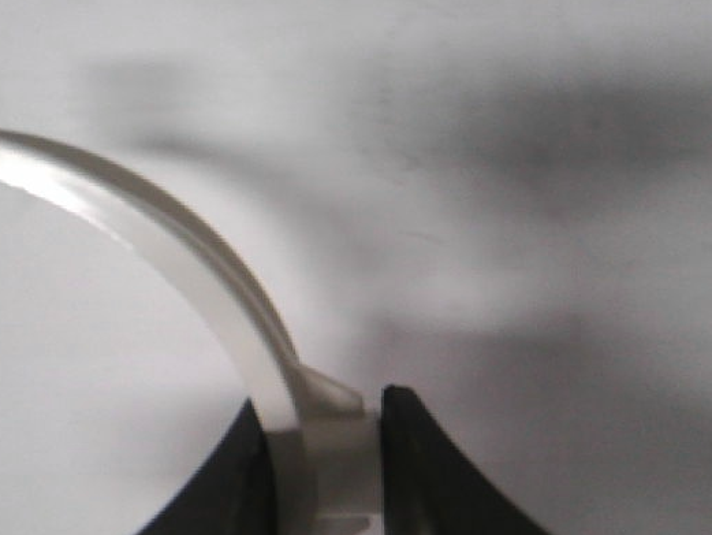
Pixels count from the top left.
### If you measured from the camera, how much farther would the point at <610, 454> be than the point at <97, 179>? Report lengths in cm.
That's about 6.3 centimetres.

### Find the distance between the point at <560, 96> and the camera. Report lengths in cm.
Maybe 15.0 centimetres.

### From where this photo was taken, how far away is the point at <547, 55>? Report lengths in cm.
That's 14.9 centimetres.

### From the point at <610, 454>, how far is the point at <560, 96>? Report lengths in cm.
They're about 8.2 centimetres apart.

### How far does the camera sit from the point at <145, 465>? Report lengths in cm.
Somewhere near 16.6 centimetres.

